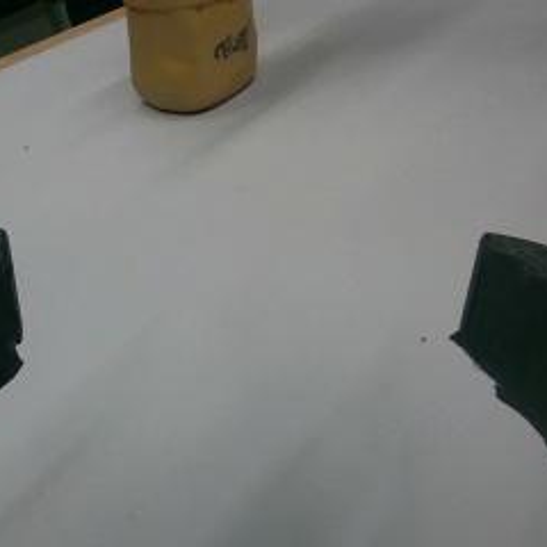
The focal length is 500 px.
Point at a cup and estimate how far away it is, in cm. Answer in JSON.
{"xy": [192, 53], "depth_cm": 28.2}
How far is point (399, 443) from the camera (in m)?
0.14
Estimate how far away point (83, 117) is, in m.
0.33
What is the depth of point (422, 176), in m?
0.23
